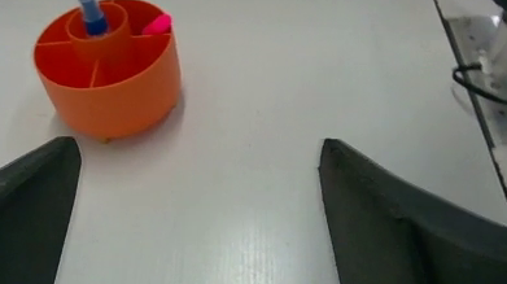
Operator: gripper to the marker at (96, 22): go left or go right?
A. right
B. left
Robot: B. left
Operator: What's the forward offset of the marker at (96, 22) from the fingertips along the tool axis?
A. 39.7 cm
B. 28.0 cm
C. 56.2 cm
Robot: B. 28.0 cm
